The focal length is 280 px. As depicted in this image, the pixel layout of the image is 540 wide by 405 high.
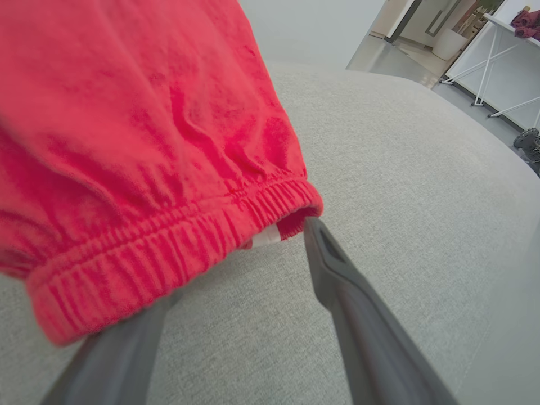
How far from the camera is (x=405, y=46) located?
3938 millimetres

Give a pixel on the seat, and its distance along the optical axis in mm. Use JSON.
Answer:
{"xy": [412, 168], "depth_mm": 382}

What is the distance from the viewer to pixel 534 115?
2.796 m

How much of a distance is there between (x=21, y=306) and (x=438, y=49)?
5281 mm

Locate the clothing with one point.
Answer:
[104, 140]

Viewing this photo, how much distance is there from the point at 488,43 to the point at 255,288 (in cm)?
400.6

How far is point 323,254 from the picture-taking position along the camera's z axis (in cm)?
9.1

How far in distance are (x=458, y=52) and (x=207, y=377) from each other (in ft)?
16.590

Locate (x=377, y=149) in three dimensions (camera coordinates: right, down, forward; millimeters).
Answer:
(136, -67, 369)

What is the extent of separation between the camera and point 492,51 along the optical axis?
2.995m

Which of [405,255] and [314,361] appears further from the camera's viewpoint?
[405,255]

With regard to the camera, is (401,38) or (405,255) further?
(401,38)

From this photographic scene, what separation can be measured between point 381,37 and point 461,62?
1.003 meters

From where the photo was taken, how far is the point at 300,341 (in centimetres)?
17.0

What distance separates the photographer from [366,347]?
0.065m

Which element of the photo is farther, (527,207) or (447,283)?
(527,207)

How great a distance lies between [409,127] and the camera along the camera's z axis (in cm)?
48.0

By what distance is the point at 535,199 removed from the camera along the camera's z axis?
584 mm

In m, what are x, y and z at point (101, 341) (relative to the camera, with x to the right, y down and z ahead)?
(-0.038, 0.031, 0.058)
